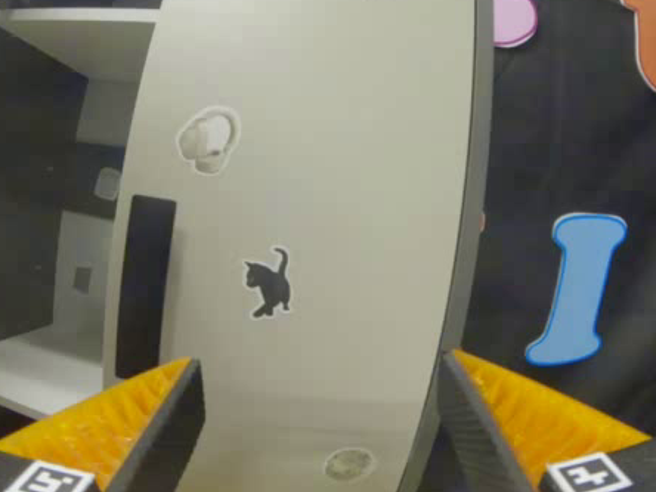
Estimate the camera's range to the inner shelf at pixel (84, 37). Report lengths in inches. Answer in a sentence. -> The inner shelf at pixel (84, 37) is at a depth of 16.8 inches.
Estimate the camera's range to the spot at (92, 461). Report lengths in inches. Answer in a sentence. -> The spot at (92, 461) is at a depth of 3.6 inches.
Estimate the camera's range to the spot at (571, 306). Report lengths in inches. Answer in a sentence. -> The spot at (571, 306) is at a depth of 28.7 inches.
